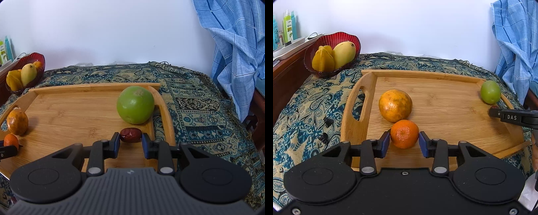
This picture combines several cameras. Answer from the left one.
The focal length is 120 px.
Q1. Am I right that the green fruit seen at x=135, y=104 is closer to the camera than the red date seen at x=130, y=135, or not? True or false?
A1. False

Q2. Calculate the distance from the red date seen at x=130, y=135 to point x=195, y=100. (Unit: cm) Round it. Don't use digits.
A2. Twenty centimetres

Q3. Looking at this photo, what's the depth of point x=146, y=160, in cm? Round it. Don't use digits.
A3. Fifteen centimetres

